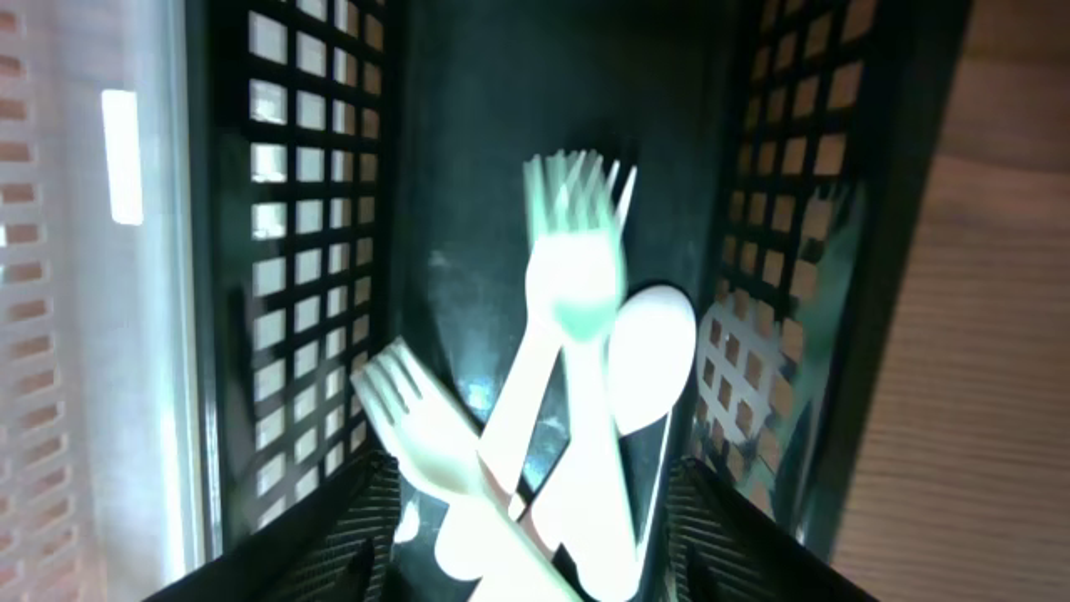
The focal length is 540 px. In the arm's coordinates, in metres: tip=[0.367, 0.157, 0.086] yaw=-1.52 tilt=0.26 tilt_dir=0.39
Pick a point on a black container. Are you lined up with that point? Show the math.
Black container: at (458, 86)
Going straight down, the gripper lands at: (554, 356)
Error right in the image: about -0.031 m
Error up in the image: about 0.087 m
Image right, in the arm's axes = (cos(yaw), sin(yaw)) = (cos(-1.52), sin(-1.52)) = (0.051, -0.999)
Image up, in the arm's axes = (-sin(yaw), cos(yaw)) = (0.999, 0.051)
Move = error right * image right + error up * image up = -0.031 * (0.051, -0.999) + 0.087 * (0.999, 0.051) = (0.085, 0.035) m
Goal = tip + move = (0.367, 0.157) + (0.085, 0.035) = (0.452, 0.192) m
Length of the move = sqrt(0.085^2 + 0.035^2) = 0.092 m
Lined up (within 0.02 m)? 0.092 >= 0.02, so no
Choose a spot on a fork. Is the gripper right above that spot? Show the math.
Fork: at (422, 427)
Going straight down, the gripper lands at: (554, 356)
Error right in the image: about -0.042 m
Error up in the image: about -0.022 m
Image right, in the arm's axes = (cos(yaw), sin(yaw)) = (cos(-1.52), sin(-1.52)) = (0.051, -0.999)
Image up, in the arm's axes = (-sin(yaw), cos(yaw)) = (0.999, 0.051)
Move = error right * image right + error up * image up = -0.042 * (0.051, -0.999) + (-0.022) * (0.999, 0.051) = (-0.024, 0.041) m
Goal = tip + move = (0.367, 0.157) + (-0.024, 0.041) = (0.343, 0.198) m
Length of the move = sqrt((-0.024)^2 + 0.041^2) = 0.048 m
Lined up (within 0.02 m)? 0.048 >= 0.02, so no
